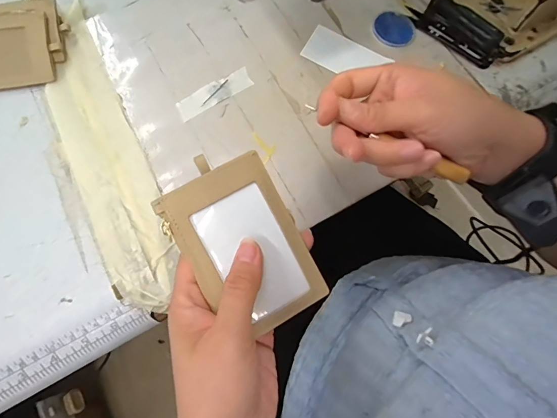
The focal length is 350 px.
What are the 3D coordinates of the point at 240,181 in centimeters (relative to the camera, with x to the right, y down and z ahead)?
(-2.5, -1.9, 22.6)

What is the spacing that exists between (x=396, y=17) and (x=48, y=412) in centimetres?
75.5

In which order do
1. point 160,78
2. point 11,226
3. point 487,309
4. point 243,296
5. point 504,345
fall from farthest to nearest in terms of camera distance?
point 160,78 → point 11,226 → point 487,309 → point 504,345 → point 243,296

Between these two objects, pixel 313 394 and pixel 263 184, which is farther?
pixel 313 394

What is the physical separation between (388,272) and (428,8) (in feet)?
1.053

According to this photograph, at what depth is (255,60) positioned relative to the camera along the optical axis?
0.375m

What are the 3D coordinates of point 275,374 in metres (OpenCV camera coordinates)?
(-0.003, 0.107, 0.240)

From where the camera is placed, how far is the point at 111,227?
1.025 ft

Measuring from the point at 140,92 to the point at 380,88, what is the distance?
0.241 metres

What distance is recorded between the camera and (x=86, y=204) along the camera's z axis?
1.031 ft

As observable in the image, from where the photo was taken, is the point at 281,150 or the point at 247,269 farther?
the point at 281,150

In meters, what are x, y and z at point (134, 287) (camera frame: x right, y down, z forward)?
(-0.124, 0.065, 0.301)

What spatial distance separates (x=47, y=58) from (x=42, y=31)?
27mm

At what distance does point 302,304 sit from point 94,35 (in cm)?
35.2

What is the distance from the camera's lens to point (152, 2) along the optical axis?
0.377m

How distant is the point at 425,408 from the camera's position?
0.228m

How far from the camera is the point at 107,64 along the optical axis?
0.352 m

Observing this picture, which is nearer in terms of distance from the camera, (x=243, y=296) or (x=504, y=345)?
(x=243, y=296)

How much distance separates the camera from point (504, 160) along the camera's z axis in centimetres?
24.8

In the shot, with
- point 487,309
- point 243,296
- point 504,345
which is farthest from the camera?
point 487,309

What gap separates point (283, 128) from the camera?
1.188 feet

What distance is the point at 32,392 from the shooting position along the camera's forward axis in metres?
0.293

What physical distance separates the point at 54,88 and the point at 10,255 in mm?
169
